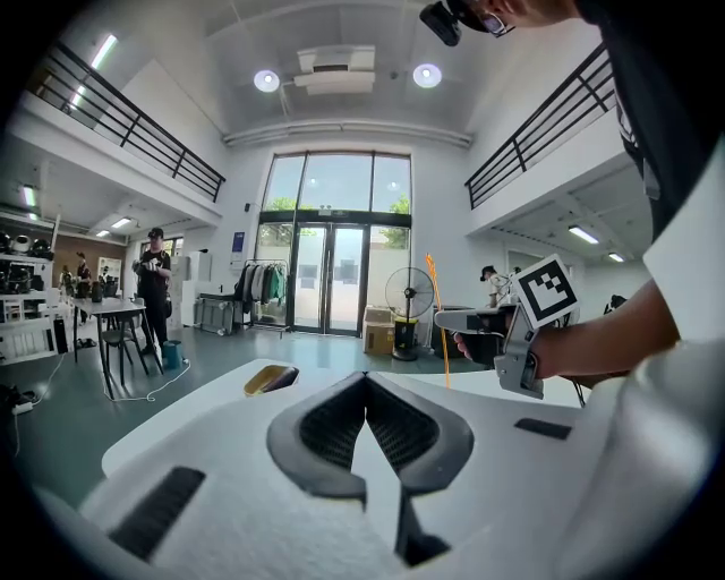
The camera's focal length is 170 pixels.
(1) Compare the spot at pixel 297,339 with the spot at pixel 301,165: which one is closer to the camera?
Solution: spot at pixel 297,339
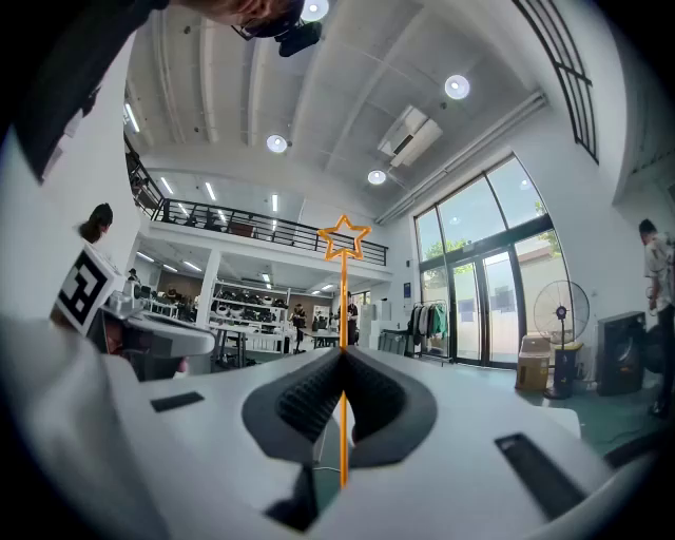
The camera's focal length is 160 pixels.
(2) Compare the spot at pixel 417,245 with the spot at pixel 225,203: which one is closer to the camera?
Solution: spot at pixel 417,245
